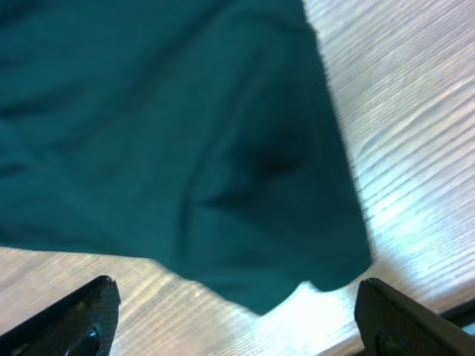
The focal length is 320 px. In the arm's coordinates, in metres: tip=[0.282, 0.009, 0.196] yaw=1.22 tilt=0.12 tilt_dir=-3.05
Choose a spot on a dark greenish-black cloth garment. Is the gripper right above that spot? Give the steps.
Dark greenish-black cloth garment: pixel (133, 137)
Where the gripper would land: (249, 143)
Offset right in the image ≈ -0.106 m
Offset up in the image ≈ 0.004 m
Image right, in the arm's axes = (cos(yaw), sin(yaw)) = (cos(1.22), sin(1.22)) = (0.344, 0.939)
Image up, in the arm's axes = (-sin(yaw), cos(yaw)) = (-0.939, 0.344)
Move = offset right * image right + offset up * image up = -0.106 * (0.344, 0.939) + 0.004 * (-0.939, 0.344) = (-0.040, -0.098) m
Goal = tip + move = (0.282, 0.009) + (-0.040, -0.098) = (0.242, -0.089) m
Distance to move = sqrt((-0.040)^2 + (-0.098)^2) = 0.106 m
Lined up (within 0.02 m)? 0.106 >= 0.02, so no
